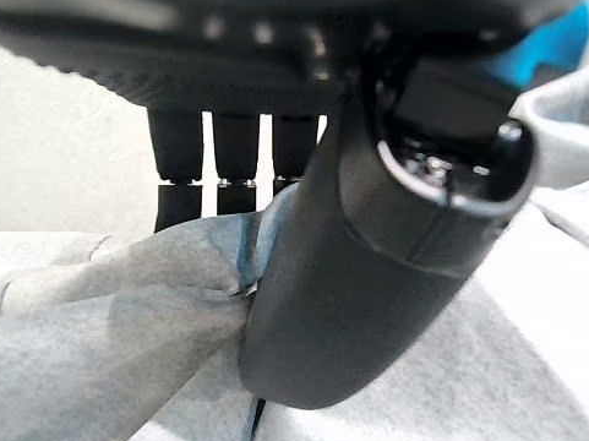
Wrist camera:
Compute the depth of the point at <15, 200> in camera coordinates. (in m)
0.484

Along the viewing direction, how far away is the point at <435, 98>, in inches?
2.2

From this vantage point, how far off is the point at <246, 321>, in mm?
86

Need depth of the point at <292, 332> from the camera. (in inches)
2.8

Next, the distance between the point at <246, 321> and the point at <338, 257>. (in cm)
3.6

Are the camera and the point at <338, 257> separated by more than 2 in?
yes

